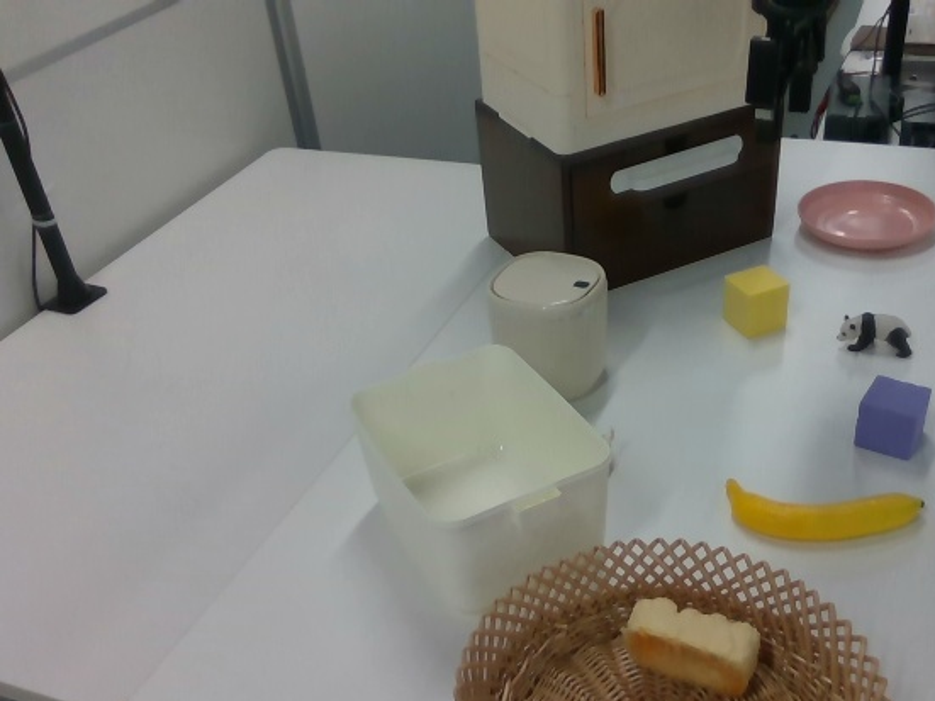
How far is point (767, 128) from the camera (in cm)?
99.7
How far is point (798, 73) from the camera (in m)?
1.057
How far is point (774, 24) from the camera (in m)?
0.959
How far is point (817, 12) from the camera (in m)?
0.951
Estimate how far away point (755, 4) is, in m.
0.968
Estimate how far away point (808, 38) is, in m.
0.995
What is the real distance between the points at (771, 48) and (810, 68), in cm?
12.0
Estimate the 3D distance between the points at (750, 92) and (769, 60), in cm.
3.4
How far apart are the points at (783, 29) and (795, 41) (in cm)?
2.5
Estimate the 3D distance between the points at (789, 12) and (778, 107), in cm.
8.6
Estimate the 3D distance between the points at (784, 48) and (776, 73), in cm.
3.1
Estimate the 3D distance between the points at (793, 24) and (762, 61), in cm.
5.1
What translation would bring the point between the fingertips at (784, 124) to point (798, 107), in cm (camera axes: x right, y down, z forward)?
2.1, -2.5, 2.8
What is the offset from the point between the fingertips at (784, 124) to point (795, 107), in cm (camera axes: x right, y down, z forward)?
1.8, -2.6, 3.0
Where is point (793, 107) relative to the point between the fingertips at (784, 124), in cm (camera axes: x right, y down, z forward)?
1.6, -2.6, 3.1
